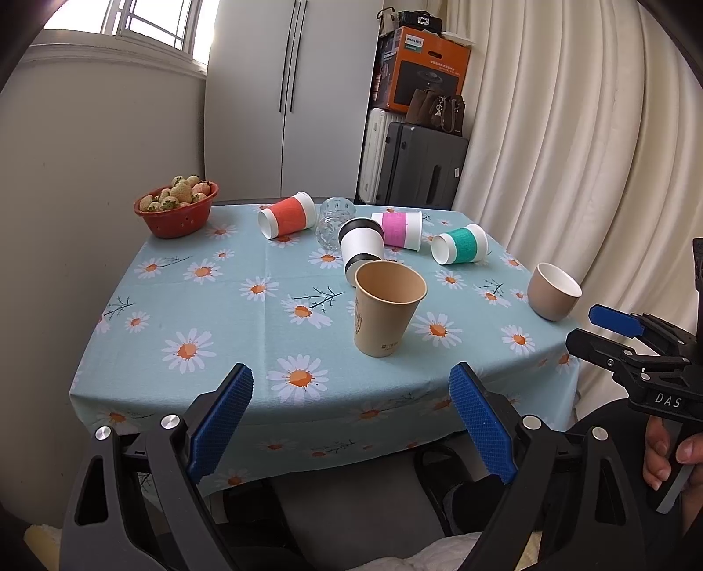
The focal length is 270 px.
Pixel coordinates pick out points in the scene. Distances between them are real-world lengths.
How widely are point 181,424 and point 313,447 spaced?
289mm

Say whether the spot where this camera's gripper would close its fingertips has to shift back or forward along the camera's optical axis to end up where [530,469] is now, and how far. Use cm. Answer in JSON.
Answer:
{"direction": "back", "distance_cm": 8.2}

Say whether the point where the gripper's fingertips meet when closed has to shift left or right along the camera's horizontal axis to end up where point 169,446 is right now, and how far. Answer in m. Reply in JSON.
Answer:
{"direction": "left", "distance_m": 0.052}

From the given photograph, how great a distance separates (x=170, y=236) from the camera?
422 mm

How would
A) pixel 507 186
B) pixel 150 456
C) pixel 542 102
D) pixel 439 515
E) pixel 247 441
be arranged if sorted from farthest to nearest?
pixel 507 186
pixel 542 102
pixel 439 515
pixel 247 441
pixel 150 456

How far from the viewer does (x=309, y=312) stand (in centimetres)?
33.5

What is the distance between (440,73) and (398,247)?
131.7 centimetres

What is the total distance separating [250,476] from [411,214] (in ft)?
1.712

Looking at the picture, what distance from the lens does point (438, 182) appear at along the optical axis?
1.280 metres

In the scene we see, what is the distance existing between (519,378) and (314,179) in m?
1.627

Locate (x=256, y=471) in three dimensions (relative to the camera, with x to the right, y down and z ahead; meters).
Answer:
(-0.144, 0.264, 0.326)

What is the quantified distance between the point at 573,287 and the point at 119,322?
71.6cm

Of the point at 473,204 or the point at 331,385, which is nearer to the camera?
the point at 331,385

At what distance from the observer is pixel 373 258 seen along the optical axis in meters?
0.355

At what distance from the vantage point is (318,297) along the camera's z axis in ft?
1.181

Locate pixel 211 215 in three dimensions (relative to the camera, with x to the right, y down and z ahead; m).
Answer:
(-0.311, -0.172, 0.521)

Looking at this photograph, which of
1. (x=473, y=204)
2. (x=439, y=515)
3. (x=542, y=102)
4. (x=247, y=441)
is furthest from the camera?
(x=473, y=204)

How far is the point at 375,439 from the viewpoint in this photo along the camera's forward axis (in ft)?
1.115

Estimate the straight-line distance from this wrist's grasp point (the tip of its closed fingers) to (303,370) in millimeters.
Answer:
151

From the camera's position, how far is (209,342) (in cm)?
27.2

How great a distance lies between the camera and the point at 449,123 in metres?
1.111

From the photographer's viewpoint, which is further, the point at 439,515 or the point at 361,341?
the point at 439,515

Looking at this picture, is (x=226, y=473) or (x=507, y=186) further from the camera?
(x=507, y=186)

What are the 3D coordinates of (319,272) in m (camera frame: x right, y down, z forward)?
(-0.050, -0.033, 0.406)

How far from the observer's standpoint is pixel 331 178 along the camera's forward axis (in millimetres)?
1651

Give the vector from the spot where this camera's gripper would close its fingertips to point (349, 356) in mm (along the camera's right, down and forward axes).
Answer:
(-4, 33, 158)

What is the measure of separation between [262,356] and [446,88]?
5.279ft
